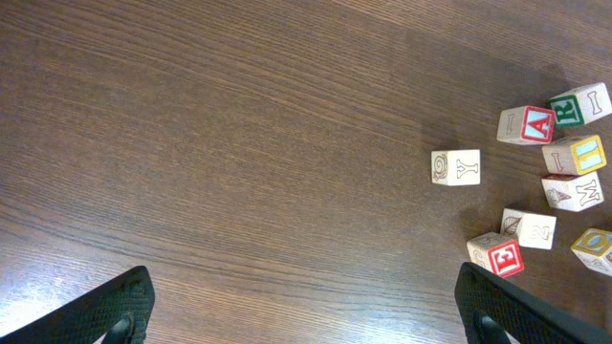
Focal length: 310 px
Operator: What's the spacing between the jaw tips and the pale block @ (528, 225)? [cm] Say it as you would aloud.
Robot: twenty-seven centimetres
